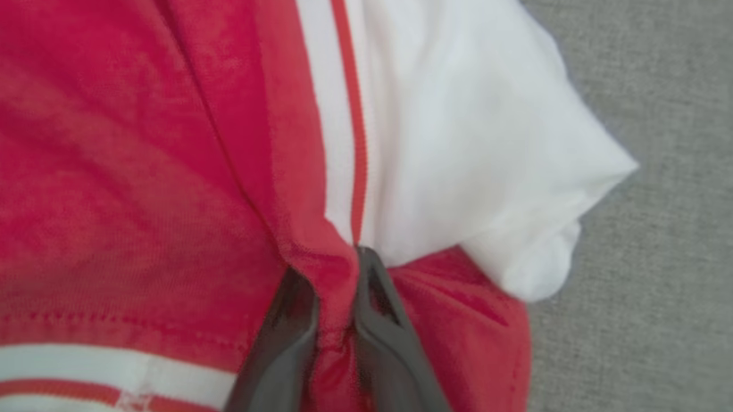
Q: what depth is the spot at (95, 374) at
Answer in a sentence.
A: The camera is 92mm from the spot at (95, 374).
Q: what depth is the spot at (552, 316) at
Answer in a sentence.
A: The camera is 108mm from the spot at (552, 316).
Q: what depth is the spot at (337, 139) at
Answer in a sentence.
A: The camera is 100mm from the spot at (337, 139).
